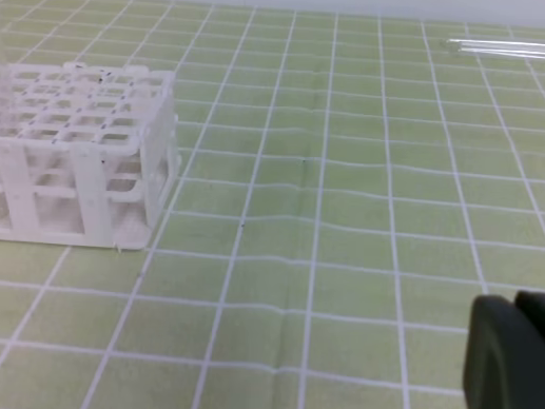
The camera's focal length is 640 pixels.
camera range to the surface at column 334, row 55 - 630 millimeters
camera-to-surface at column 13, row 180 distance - 338 millimeters
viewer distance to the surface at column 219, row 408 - 278 millimeters
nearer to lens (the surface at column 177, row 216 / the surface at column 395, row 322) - the surface at column 395, row 322
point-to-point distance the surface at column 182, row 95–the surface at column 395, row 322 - 293 millimeters
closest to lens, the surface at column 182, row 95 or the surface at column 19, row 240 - the surface at column 19, row 240
